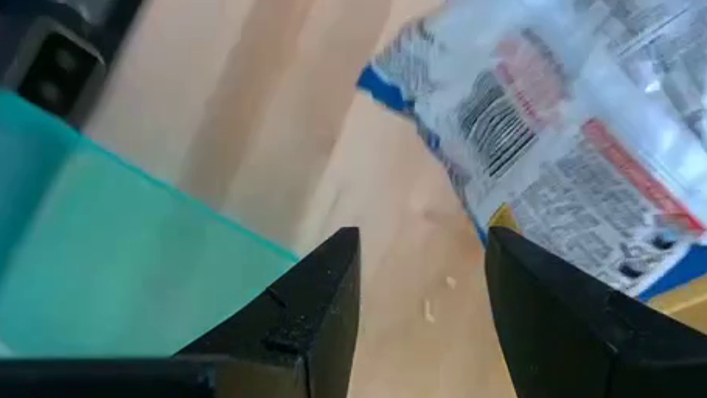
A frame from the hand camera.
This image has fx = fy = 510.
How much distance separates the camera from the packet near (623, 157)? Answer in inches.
approximately 4.2 inches
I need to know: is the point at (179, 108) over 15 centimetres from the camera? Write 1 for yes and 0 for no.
1
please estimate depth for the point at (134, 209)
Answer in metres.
approximately 0.278 metres
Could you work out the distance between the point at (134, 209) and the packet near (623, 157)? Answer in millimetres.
approximately 246 millimetres
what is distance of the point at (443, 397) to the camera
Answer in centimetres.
approximately 24.1 centimetres
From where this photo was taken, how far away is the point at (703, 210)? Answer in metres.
approximately 0.100 metres
